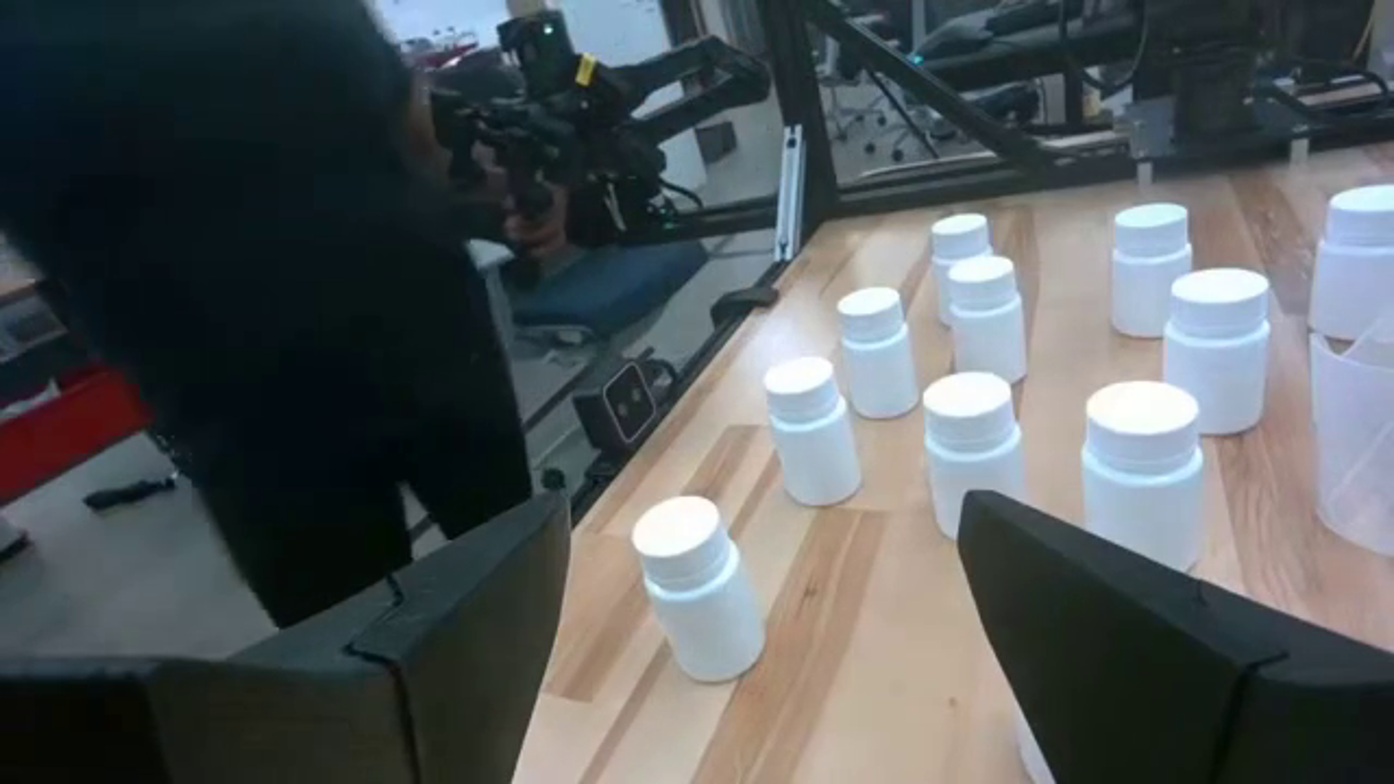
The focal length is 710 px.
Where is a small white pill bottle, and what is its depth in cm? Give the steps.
Pixel: (883, 388)
Opposite edges: (867, 288), (888, 417)
Apparent span = √((888 - 867)² + (417 - 288)²) = 131 px
Physical span ≈ 7.7 cm
Distance from the camera = focal length × physical span / apparent span = 710 × 7.7 / 131 = 41.7 cm
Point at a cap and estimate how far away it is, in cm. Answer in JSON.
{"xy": [1148, 227], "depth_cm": 38.7}
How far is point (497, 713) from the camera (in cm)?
7.9
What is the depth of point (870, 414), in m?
0.425
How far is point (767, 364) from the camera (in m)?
0.527
